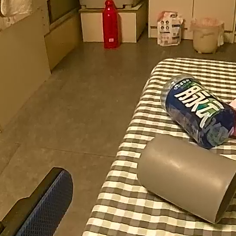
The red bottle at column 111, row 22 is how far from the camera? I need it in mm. 1923 millimeters
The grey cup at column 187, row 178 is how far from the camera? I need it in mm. 249 millimeters
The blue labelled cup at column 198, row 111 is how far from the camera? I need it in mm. 334 millimeters
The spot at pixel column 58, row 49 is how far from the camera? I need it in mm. 1852 millimeters
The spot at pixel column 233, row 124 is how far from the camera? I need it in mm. 344 millimeters
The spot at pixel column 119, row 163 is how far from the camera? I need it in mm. 354 millimeters
